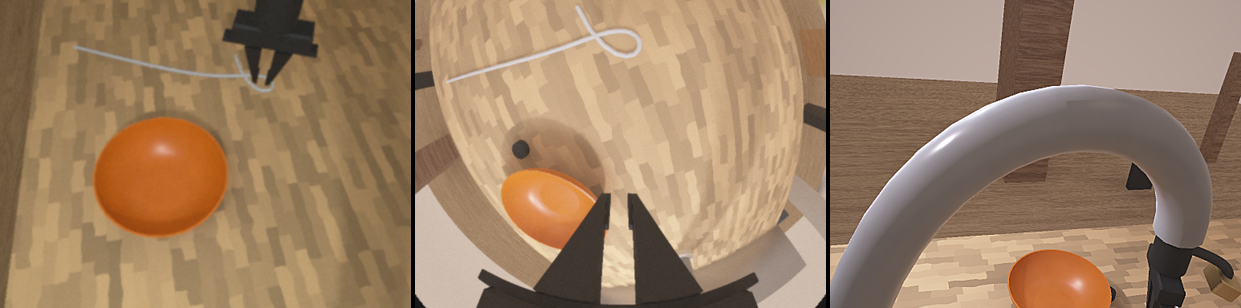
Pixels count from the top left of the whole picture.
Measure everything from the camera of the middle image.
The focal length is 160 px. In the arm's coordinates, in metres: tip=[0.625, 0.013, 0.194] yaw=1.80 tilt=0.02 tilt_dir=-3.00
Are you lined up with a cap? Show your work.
Cap: pixel (521, 149)
Going straight down, the gripper lands at: (619, 133)
Offset right in the picture: about -0.161 m
Offset up in the picture: about -0.024 m
Picture right, in the arm's axes = (cos(yaw), sin(yaw)) = (cos(1.80), sin(1.80)) = (-0.227, 0.974)
Picture up, in the arm's axes = (-sin(yaw), cos(yaw)) = (-0.974, -0.227)
Move = offset right * picture right + offset up * picture up = -0.161 * (-0.227, 0.974) + (-0.024) * (-0.974, -0.227) = (0.060, -0.151) m
New position = tip + move = (0.625, 0.013) + (0.060, -0.151) = (0.685, -0.138) m
Distance to move = sqrt(0.060^2 + (-0.151)^2) = 0.162 m
Lined up (within 0.02 m)? 0.162 >= 0.02, so no
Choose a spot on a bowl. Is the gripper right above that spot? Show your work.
Bowl: pixel (546, 205)
Going straight down, the gripper lands at: (619, 133)
Offset right in the picture: about -0.146 m
Offset up in the picture: about -0.151 m
Picture right, in the arm's axes = (cos(yaw), sin(yaw)) = (cos(1.80), sin(1.80)) = (-0.227, 0.974)
Picture up, in the arm's axes = (-sin(yaw), cos(yaw)) = (-0.974, -0.227)
Move = offset right * picture right + offset up * picture up = -0.146 * (-0.227, 0.974) + (-0.151) * (-0.974, -0.227) = (0.180, -0.108) m
New position = tip + move = (0.625, 0.013) + (0.180, -0.108) = (0.805, -0.095) m
Distance to move = sqrt(0.180^2 + (-0.108)^2) = 0.210 m
Lined up (within 0.02 m)? 0.210 >= 0.02, so no
